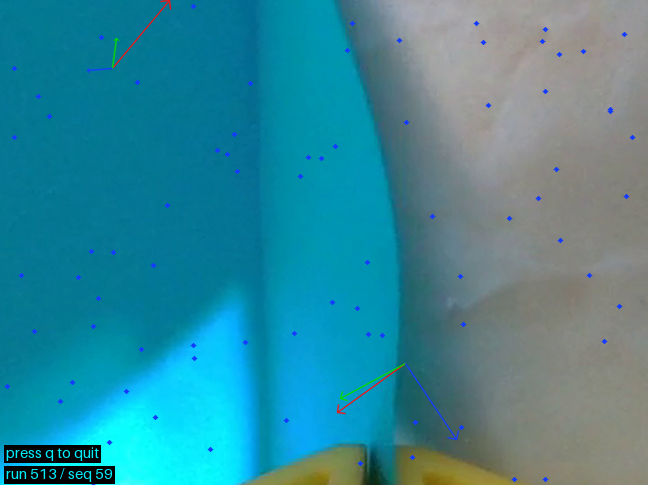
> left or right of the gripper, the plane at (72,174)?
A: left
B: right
A: left
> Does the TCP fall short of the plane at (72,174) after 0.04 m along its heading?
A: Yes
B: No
B: No
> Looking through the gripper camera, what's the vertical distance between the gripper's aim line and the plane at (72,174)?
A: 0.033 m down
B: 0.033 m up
B: 0.033 m up
